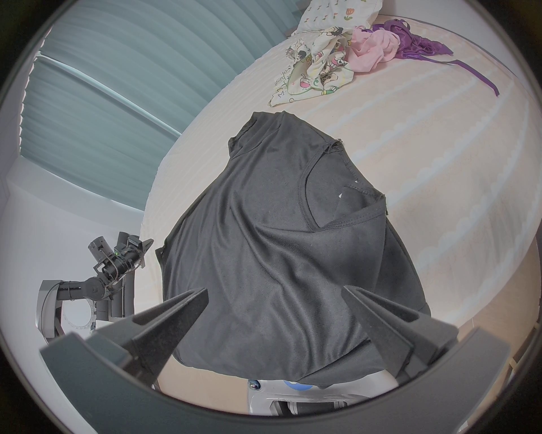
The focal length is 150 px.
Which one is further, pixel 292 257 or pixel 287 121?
pixel 287 121

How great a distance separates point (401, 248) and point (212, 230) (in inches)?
12.51

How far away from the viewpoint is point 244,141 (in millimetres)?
332

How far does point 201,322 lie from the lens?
0.784 ft

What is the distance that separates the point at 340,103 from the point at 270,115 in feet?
0.525

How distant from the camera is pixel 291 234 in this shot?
0.632ft

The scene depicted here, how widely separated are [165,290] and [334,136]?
578mm

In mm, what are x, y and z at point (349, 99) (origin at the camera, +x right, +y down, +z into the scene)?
(151, -224, 212)

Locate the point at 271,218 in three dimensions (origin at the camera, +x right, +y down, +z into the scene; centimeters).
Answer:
(0.0, 0.2, 22.6)

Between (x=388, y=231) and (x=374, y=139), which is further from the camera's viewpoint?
(x=374, y=139)

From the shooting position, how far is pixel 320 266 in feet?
0.526

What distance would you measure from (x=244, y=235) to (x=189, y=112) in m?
1.611

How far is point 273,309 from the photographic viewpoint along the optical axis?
17.3 centimetres

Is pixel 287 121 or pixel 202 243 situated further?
pixel 202 243

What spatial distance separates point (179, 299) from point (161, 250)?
517 mm

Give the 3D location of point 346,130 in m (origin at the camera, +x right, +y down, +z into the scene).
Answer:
(0.122, -0.140, 0.200)

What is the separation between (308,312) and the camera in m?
0.148

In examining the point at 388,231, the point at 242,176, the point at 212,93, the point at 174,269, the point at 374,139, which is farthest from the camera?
the point at 212,93

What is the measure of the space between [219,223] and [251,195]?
0.091 m

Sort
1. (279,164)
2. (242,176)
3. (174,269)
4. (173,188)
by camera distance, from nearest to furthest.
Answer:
1. (279,164)
2. (242,176)
3. (174,269)
4. (173,188)

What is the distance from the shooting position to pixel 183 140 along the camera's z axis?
0.873m

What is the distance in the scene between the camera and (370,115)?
0.595 ft

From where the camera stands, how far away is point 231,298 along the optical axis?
21.7cm
